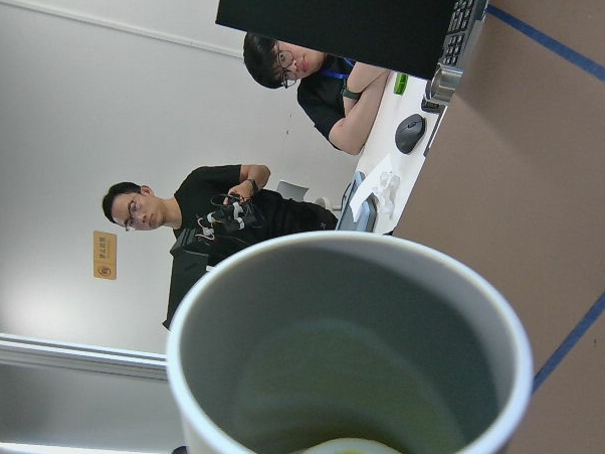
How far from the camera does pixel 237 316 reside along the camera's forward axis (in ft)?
0.431

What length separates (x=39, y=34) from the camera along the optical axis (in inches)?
95.93

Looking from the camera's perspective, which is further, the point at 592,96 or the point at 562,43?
the point at 562,43

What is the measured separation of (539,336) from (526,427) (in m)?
0.082

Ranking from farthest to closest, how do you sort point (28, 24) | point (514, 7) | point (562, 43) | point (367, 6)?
point (28, 24), point (367, 6), point (514, 7), point (562, 43)

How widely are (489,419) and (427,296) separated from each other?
0.117ft

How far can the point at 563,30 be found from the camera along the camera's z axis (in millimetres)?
462

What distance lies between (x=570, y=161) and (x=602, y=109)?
5.0cm

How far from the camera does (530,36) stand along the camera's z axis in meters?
0.514

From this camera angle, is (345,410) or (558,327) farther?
(558,327)

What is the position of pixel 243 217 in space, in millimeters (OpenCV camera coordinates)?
(-212, -33, 1675)

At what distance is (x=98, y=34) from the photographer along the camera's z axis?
2.447 meters

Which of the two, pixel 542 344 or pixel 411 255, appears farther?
pixel 542 344

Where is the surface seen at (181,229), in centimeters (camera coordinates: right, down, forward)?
(-53.0, 0.9, 202.9)

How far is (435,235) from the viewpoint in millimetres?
656

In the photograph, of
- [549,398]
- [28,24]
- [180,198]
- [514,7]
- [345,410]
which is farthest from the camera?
[28,24]

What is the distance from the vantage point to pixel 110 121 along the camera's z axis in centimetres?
263.9

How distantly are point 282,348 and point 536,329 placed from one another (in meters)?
0.358

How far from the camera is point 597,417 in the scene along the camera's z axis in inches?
13.61

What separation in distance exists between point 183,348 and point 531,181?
0.452 meters

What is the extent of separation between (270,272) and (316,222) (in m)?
1.797

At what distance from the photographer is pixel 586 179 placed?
0.397 meters

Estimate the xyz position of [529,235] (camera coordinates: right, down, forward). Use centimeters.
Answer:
(22.2, 0.8, 45.9)
